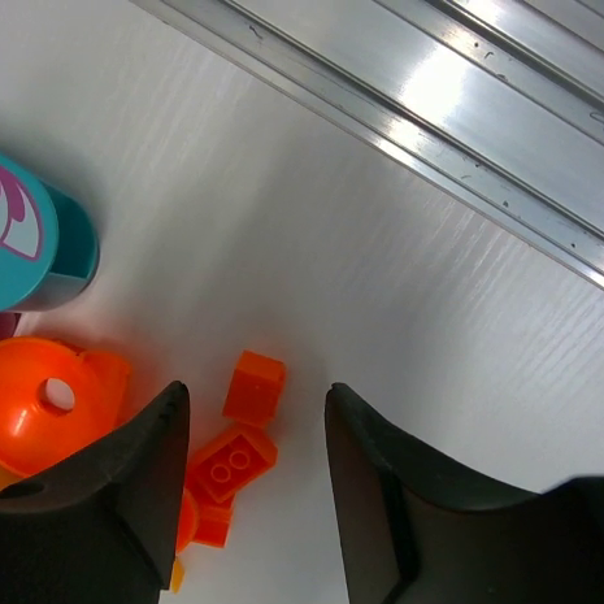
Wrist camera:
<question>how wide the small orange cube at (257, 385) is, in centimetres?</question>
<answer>1.5 cm</answer>
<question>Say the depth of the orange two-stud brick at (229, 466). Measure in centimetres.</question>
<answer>15.8 cm</answer>
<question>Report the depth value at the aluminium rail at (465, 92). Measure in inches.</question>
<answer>5.8 in</answer>
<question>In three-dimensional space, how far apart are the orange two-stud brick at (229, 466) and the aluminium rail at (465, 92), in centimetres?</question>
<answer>13.1 cm</answer>
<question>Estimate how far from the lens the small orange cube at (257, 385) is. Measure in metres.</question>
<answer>0.149 m</answer>
